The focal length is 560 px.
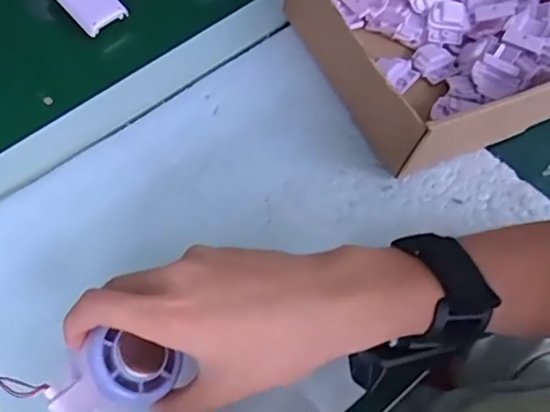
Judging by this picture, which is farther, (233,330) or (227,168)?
(227,168)

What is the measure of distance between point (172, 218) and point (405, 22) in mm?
275

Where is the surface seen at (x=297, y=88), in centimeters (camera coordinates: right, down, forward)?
(1.9, -10.4, 49.3)

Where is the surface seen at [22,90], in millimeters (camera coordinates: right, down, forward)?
(-374, -172, 799)

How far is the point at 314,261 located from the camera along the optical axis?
296 mm

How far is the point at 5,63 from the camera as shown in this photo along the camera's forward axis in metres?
0.776

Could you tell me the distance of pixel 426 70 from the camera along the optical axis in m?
0.497

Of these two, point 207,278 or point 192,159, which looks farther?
point 192,159

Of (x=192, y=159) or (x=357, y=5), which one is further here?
(x=357, y=5)

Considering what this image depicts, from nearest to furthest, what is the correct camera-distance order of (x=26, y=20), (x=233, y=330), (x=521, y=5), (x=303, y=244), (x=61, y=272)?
1. (x=233, y=330)
2. (x=61, y=272)
3. (x=303, y=244)
4. (x=521, y=5)
5. (x=26, y=20)

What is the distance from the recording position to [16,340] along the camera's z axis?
369 millimetres

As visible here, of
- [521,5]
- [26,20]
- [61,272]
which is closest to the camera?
[61,272]

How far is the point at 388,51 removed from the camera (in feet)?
1.711

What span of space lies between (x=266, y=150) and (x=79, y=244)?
0.545 ft

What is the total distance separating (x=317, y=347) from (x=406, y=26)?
0.337 m

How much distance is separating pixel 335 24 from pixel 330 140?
0.092 metres

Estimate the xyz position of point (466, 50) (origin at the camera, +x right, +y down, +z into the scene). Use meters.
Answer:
(0.167, -0.138, 0.509)

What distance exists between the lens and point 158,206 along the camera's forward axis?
0.427m

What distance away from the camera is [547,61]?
0.475 m

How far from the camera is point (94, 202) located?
42.0 centimetres

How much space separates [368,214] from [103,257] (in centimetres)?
20.3

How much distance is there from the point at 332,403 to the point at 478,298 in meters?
0.132

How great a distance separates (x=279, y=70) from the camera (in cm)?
49.6
